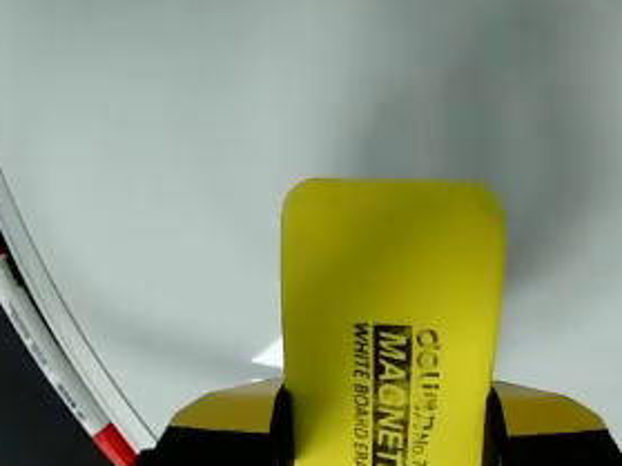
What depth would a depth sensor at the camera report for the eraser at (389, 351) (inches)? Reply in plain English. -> The camera is 4.0 inches from the eraser at (389, 351).
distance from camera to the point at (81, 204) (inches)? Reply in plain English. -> Depth: 7.4 inches.
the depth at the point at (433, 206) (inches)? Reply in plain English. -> The depth is 3.7 inches.
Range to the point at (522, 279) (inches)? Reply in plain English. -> 6.3 inches or so.
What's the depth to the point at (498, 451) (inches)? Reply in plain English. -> 3.1 inches.
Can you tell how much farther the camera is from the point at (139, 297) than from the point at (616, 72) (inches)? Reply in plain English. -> Close to 1.8 inches.
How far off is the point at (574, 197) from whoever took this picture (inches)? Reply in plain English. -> It's 6.0 inches away.
